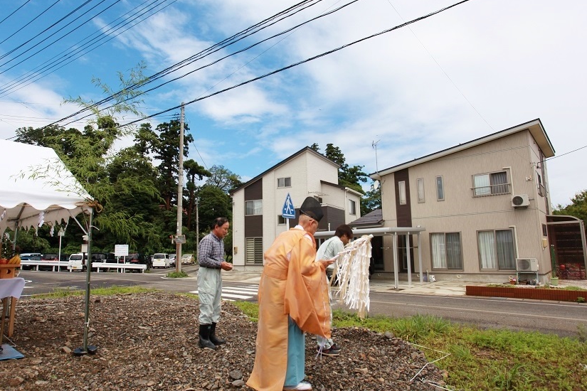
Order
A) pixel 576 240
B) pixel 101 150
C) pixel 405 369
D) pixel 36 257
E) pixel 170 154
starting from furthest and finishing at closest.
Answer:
pixel 170 154, pixel 36 257, pixel 576 240, pixel 101 150, pixel 405 369

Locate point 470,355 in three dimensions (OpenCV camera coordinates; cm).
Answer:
(213, 193, 465)

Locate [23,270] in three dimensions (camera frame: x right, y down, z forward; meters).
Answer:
(-23.36, 6.49, 32.31)

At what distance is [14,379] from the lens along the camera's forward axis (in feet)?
12.0

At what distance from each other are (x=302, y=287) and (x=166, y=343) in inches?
109

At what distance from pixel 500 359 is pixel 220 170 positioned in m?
55.0

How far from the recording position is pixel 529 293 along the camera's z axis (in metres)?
12.3

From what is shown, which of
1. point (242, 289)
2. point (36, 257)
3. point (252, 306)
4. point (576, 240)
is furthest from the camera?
point (36, 257)

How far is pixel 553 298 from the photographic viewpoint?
1179 centimetres

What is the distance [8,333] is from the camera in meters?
5.57

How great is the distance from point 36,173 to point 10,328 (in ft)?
6.99

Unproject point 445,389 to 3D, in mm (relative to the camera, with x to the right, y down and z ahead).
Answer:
(1488, 1901, 3774)

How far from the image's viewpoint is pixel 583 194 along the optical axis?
30429 millimetres

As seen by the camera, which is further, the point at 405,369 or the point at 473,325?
the point at 473,325

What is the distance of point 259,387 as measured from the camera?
11.7 ft

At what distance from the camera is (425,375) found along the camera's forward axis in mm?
4155

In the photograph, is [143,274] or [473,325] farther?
[143,274]

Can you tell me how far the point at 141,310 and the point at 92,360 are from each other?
3459mm

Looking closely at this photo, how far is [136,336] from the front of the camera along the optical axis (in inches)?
221

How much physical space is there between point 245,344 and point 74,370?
81.7 inches

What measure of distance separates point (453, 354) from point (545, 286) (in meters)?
10.9

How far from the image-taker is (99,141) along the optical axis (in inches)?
259

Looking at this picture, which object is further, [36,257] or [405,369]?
[36,257]
